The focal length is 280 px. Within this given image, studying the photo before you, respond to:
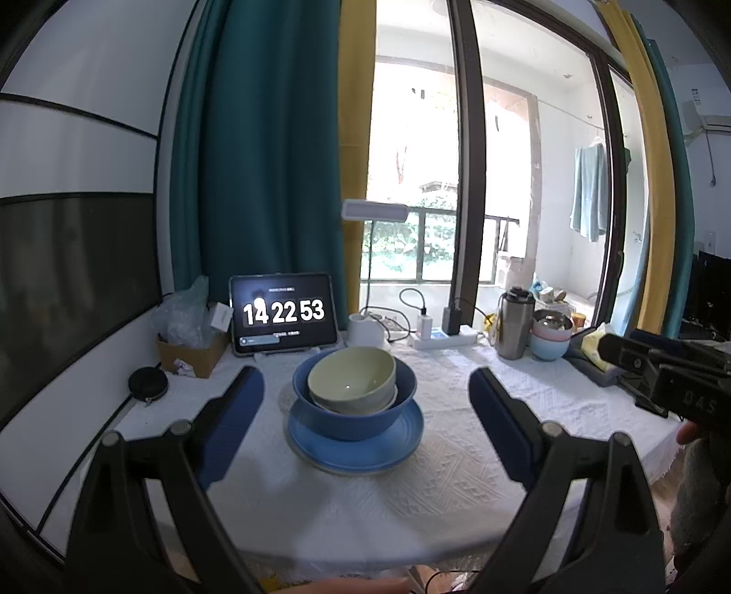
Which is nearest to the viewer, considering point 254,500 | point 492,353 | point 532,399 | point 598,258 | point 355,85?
point 254,500

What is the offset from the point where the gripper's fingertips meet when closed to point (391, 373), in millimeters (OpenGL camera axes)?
(35, -63, -208)

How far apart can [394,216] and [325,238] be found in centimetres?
16.7

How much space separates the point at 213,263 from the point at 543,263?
272.7cm

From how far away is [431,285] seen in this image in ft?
7.822

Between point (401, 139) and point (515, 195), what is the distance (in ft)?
3.737

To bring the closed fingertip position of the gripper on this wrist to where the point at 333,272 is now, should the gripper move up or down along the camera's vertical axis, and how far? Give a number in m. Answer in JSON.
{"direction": "up", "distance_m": 0.090}

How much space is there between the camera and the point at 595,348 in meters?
0.508

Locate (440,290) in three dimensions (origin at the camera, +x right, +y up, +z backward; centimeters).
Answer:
(65.6, 4.1, -233.6)

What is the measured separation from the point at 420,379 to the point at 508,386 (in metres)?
0.191

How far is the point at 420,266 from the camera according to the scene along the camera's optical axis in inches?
92.57

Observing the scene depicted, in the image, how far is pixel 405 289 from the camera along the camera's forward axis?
7.211 ft

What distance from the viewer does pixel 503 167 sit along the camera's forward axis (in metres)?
2.067

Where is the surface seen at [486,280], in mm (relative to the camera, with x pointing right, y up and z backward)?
(1175, 137, -2499)

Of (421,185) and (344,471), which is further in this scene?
(421,185)

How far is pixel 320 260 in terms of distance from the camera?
67.4cm

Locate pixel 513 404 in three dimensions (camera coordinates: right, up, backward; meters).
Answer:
(0.052, -0.038, -0.083)

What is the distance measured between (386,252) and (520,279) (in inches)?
50.78

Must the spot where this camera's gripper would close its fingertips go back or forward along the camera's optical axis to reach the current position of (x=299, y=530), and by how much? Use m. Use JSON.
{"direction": "forward", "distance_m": 0.089}

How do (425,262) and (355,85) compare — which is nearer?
(355,85)

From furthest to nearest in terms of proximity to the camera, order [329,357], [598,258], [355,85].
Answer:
[598,258] > [355,85] > [329,357]

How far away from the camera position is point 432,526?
0.231m

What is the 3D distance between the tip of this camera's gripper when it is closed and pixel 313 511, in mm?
251

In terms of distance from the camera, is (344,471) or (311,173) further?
(311,173)

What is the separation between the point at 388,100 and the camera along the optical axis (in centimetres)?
182.7

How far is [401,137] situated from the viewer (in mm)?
1942

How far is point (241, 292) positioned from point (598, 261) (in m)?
2.847
